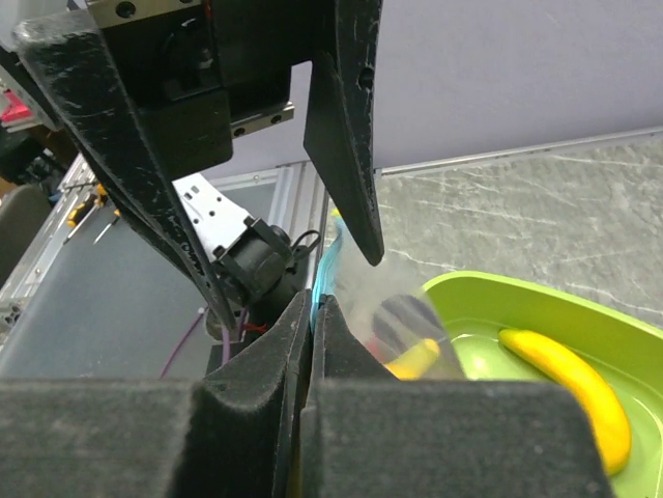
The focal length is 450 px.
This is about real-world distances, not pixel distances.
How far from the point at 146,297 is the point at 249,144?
11.90 inches

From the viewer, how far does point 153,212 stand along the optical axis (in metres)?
0.160

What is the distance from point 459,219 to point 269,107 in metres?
0.457

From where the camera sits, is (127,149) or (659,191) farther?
(659,191)

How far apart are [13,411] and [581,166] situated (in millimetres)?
711

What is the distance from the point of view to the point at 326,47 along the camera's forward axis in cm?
16.7

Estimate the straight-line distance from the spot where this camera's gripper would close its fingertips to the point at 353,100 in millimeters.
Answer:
81

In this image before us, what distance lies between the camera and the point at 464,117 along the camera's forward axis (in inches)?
27.05

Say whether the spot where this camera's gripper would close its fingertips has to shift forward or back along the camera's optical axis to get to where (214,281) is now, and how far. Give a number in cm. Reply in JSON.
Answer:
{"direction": "forward", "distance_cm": 2.9}

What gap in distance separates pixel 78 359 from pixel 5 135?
4.416ft

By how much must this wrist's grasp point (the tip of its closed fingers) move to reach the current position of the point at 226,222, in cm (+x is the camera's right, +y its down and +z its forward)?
(-10.7, -4.6, 33.2)

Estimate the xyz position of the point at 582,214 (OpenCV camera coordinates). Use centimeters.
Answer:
(32.3, -4.5, 57.2)

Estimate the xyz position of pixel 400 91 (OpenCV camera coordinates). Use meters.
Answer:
(0.103, -0.233, 0.666)

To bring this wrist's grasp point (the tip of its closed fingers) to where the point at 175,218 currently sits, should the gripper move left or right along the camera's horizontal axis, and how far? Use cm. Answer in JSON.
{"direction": "left", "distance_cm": 5.2}

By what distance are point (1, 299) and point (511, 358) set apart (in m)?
0.824

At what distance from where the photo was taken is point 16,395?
33 mm

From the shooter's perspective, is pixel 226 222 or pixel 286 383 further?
pixel 226 222

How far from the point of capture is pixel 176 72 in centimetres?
15.8

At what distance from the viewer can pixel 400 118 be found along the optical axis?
700 mm

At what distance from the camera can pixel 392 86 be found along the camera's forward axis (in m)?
0.661

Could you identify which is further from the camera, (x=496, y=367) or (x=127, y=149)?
(x=496, y=367)

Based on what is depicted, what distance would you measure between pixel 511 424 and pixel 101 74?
138 mm

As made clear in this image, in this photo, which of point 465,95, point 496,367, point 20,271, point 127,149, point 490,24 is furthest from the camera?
point 20,271

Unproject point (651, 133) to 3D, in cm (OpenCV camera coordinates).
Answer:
(46.2, -16.7, 64.0)

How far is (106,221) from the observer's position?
832 millimetres

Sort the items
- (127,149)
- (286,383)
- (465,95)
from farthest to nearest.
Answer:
1. (465,95)
2. (127,149)
3. (286,383)

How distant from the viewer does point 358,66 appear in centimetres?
16.8
